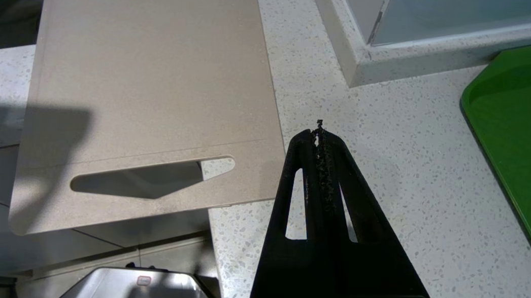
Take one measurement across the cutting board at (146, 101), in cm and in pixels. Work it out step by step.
Physical span ≈ 25.2 cm
Edges: (27, 101), (275, 101)
Apparent span = 275 − 27 = 248 px
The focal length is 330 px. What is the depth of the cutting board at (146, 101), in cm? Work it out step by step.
Depth = focal length × physical span / apparent span = 330 × 25.2 / 248 = 33.5 cm
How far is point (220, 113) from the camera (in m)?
0.322
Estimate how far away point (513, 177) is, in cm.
30.9
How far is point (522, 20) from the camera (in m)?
0.343
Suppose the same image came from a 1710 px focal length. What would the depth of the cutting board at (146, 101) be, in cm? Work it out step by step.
Depth = focal length × physical span / apparent span = 1710 × 25.2 / 248 = 173.8 cm
